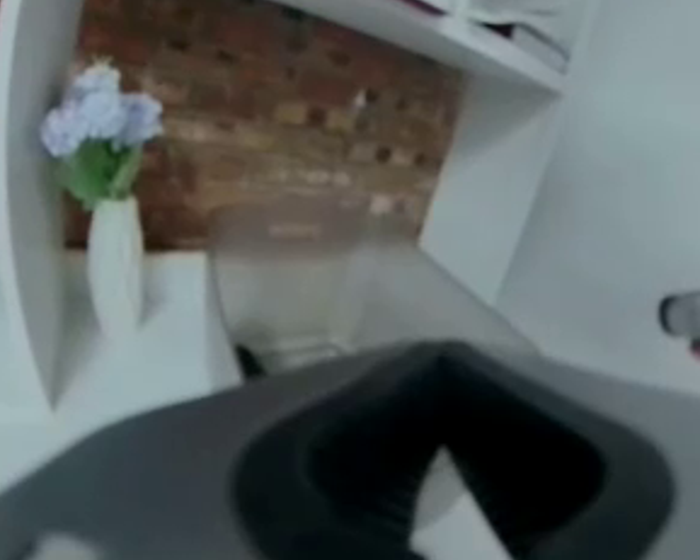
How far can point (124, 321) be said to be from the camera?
0.518 metres

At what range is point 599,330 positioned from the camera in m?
0.796

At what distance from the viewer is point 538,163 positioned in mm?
552

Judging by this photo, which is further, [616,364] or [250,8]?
[616,364]

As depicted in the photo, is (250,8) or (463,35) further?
(250,8)

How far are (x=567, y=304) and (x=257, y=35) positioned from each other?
3.059 ft

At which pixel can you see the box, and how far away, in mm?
[296,284], 568 mm

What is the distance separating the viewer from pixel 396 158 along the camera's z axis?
2.515 ft

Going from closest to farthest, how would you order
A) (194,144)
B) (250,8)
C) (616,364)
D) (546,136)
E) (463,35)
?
(463,35)
(250,8)
(546,136)
(194,144)
(616,364)

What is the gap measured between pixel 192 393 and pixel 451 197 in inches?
23.27

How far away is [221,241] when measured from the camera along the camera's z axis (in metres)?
0.478

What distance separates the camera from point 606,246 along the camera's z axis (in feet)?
2.437

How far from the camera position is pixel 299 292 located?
57.8cm

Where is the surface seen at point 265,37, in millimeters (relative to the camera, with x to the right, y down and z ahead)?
(-159, -382, 517)

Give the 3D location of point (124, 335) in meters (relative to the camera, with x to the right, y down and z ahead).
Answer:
(-0.325, 0.093, 0.531)

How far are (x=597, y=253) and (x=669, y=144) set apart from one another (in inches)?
12.52

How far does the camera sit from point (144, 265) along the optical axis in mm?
592

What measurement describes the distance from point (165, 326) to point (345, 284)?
0.285 m
